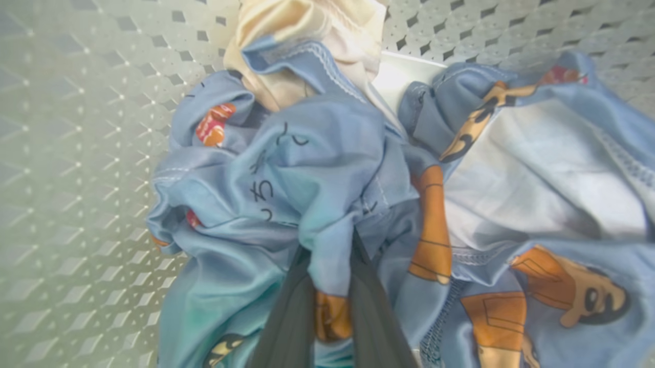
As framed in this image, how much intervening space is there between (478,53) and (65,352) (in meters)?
0.193

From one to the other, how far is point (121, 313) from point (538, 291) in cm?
17.2

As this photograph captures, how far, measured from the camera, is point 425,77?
0.381ft

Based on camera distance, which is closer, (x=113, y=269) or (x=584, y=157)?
(x=584, y=157)

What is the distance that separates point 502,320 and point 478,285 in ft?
0.050

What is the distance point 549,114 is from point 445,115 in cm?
3.4

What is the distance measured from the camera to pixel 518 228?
0.089m

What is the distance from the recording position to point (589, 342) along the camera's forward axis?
0.281 ft

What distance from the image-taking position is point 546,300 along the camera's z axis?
0.096m

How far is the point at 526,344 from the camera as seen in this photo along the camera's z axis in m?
0.100

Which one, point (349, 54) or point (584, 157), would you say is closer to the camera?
point (584, 157)

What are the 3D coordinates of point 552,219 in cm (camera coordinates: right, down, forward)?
(7.5, 0.8, 8.2)

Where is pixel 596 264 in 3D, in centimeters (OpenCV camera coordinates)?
(8.7, 2.2, 7.7)

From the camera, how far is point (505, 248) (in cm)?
9.6

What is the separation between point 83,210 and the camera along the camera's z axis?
0.272ft

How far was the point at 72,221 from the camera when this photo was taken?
80mm

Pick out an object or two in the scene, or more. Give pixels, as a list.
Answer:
- clothes [327, 169]
